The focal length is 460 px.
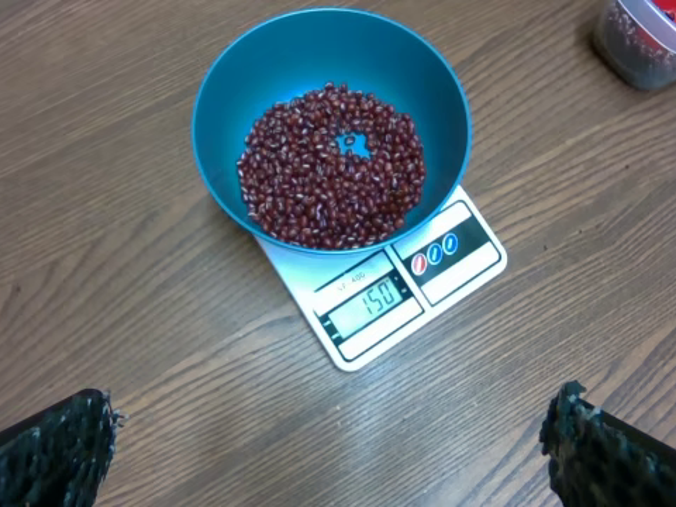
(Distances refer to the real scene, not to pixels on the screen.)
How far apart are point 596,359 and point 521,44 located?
28.5cm

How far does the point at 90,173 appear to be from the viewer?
37.5 centimetres

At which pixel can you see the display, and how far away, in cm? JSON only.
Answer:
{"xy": [366, 299], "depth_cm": 33.0}

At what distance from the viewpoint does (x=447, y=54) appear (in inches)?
16.34

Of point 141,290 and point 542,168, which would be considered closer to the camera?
point 141,290

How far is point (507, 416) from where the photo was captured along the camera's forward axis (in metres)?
0.33

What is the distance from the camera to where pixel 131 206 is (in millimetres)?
367

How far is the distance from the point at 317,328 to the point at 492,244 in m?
0.14

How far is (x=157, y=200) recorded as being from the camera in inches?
14.51

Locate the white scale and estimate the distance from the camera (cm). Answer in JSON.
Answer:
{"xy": [464, 268], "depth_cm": 34.0}

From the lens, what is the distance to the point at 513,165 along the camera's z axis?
0.38m

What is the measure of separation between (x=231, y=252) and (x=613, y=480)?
0.31 m

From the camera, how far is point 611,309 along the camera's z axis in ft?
1.15

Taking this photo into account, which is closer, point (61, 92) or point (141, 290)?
point (141, 290)

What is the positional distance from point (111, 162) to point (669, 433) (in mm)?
476

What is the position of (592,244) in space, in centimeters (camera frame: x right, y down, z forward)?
(20.3, -0.7, 36.5)

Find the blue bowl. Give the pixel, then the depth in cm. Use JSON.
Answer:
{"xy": [217, 104], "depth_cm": 29.4}

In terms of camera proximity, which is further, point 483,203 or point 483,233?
point 483,203

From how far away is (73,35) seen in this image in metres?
0.41

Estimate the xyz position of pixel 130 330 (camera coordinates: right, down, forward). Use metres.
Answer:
(-0.154, 0.057, 0.338)
